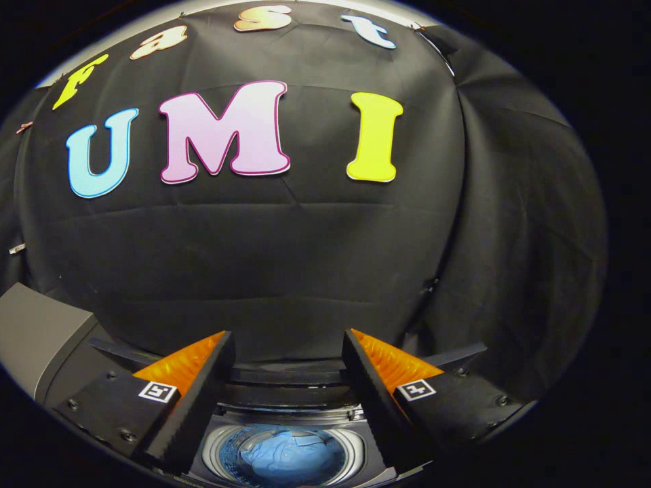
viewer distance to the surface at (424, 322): 921 mm
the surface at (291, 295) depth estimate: 713 mm
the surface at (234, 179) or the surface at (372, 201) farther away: the surface at (372, 201)
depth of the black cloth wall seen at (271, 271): 664 mm
